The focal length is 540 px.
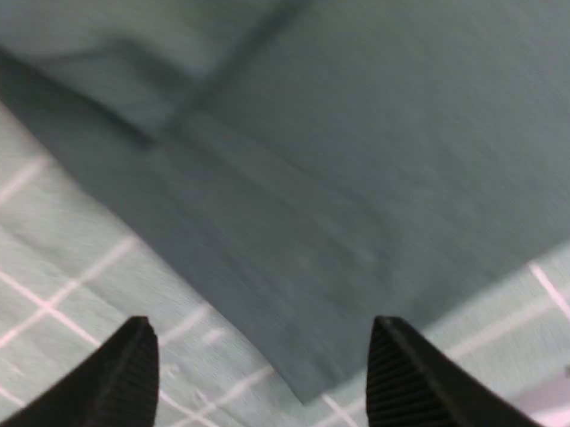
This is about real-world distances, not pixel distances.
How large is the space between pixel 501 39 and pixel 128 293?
0.14 metres

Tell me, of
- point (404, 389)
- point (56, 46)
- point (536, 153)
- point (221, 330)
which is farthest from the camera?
point (221, 330)

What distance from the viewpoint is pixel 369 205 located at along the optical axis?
177 millimetres

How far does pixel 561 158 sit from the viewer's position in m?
0.17

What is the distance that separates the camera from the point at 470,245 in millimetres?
186

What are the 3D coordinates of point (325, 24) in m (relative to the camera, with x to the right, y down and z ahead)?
(0.011, -0.052, 0.149)

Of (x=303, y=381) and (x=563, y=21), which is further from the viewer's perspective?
(x=303, y=381)

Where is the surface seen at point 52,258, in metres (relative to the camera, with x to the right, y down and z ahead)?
(-0.077, 0.015, 0.176)

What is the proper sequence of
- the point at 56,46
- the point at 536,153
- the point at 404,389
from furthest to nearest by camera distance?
the point at 536,153, the point at 56,46, the point at 404,389

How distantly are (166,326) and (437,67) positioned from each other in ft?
0.41

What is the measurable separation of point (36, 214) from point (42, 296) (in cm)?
3.2

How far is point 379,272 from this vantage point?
18.9 centimetres

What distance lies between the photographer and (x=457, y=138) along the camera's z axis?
16.8cm

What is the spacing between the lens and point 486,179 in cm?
17.5

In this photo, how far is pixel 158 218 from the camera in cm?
17.3

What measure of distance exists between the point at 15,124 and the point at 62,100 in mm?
16

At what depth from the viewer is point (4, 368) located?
0.643 ft

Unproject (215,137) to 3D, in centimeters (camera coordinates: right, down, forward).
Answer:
(-2.1, -2.3, 16.2)

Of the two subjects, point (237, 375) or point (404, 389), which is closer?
point (404, 389)

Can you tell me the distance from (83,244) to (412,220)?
0.11m

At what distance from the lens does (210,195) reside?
0.558 feet

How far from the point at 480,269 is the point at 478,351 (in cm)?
3.8
